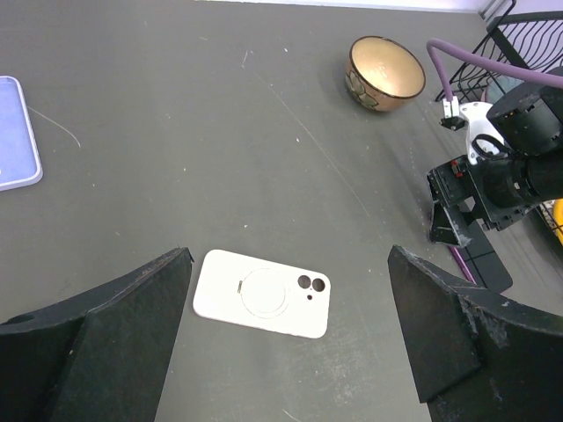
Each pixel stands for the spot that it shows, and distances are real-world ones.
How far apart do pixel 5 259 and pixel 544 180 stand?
1.770 feet

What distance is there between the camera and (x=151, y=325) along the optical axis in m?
0.109

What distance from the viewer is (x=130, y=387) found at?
9.5cm

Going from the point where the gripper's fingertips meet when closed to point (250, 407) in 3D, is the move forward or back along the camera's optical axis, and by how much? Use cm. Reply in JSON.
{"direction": "forward", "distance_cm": 19.4}

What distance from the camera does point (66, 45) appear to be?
1.538 ft

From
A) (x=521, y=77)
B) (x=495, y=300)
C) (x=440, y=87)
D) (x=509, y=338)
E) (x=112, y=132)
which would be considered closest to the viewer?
(x=509, y=338)

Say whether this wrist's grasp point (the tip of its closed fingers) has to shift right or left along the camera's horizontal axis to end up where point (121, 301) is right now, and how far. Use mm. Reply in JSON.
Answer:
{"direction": "left", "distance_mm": 44}

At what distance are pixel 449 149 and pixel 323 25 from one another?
0.326 metres

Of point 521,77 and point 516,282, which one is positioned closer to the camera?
point 521,77

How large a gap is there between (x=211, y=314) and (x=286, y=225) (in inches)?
5.61

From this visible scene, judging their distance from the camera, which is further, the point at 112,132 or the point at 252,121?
the point at 252,121

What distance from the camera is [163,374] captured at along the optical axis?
0.393 feet

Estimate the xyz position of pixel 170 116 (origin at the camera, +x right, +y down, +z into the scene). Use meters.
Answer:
(-0.157, -0.129, 0.463)

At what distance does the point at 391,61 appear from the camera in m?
0.569

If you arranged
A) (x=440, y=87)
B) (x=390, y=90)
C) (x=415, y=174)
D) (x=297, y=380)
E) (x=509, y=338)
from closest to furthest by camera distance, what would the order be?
(x=509, y=338) → (x=297, y=380) → (x=415, y=174) → (x=390, y=90) → (x=440, y=87)

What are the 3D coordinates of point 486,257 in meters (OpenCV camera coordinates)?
(0.291, 0.066, 0.493)

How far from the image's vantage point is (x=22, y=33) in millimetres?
458

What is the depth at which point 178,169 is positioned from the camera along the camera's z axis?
434 mm

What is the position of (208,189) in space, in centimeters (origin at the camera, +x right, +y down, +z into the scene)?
(-9.7, -2.8, 43.3)

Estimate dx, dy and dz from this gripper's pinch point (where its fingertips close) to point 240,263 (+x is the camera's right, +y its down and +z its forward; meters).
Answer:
(-0.053, 0.040, 0.247)

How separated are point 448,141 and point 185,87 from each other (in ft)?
1.442

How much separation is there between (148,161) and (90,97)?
4.80 inches

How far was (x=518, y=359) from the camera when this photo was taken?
64mm

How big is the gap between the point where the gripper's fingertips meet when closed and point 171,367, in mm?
261

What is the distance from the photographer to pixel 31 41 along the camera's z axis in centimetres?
45.6

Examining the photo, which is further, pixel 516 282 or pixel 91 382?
pixel 516 282

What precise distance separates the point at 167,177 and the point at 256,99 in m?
0.185
